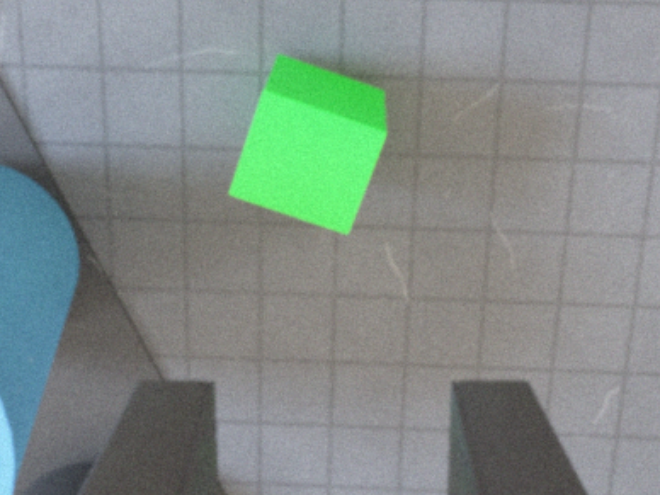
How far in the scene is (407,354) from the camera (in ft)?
1.042

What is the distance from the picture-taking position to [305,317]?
31.4 cm

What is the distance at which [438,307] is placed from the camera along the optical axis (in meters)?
0.312

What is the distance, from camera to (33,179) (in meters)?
0.300

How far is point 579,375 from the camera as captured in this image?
318 mm

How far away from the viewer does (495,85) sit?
0.288 m

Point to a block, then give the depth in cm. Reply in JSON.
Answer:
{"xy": [312, 145], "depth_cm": 25.4}
